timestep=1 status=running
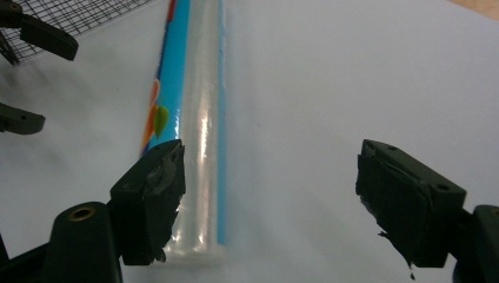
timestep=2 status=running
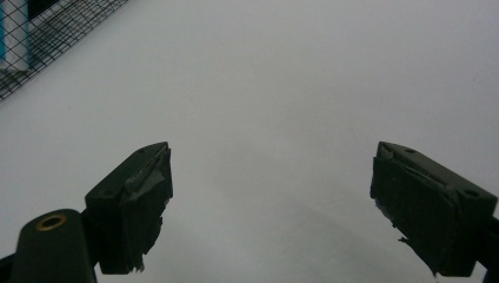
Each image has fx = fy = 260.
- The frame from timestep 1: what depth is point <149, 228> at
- 0.07 m
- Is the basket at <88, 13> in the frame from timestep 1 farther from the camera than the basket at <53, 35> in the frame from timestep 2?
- No
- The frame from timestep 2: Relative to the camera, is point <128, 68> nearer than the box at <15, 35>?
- Yes
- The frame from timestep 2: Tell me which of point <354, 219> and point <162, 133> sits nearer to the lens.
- Point <354, 219>
